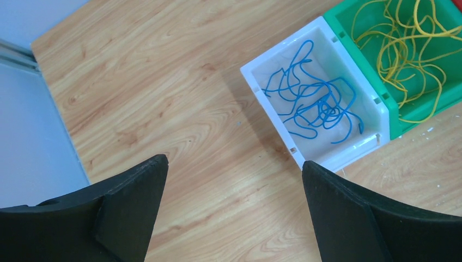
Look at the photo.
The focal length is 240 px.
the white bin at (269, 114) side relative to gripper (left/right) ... right
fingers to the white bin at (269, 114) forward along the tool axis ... 0.124 m
